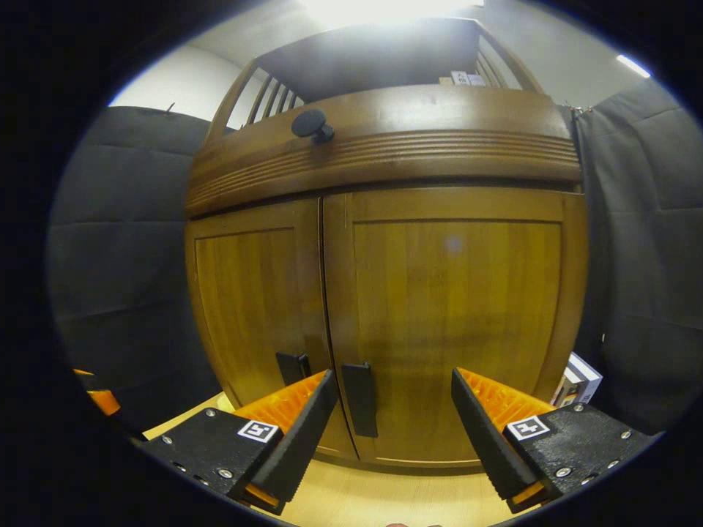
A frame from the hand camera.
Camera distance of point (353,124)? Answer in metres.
0.219 metres
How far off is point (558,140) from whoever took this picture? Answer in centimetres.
13.5 centimetres
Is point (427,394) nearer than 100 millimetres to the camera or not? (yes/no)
no
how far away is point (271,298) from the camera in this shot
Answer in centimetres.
28.2 centimetres
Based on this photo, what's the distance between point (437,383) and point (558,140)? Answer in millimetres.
334 millimetres
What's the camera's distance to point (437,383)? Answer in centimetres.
21.8 centimetres
